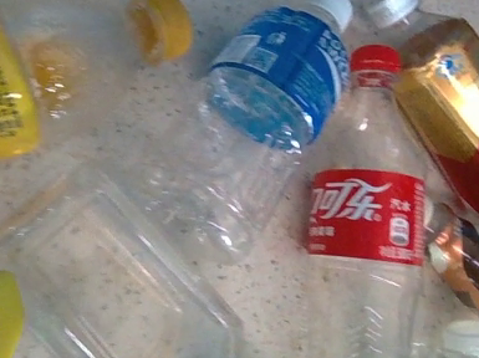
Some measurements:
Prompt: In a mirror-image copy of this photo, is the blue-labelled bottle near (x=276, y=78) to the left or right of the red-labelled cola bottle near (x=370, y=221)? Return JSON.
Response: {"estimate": "right"}

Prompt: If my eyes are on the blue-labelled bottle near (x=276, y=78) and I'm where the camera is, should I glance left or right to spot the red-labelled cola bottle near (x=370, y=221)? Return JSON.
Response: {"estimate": "right"}

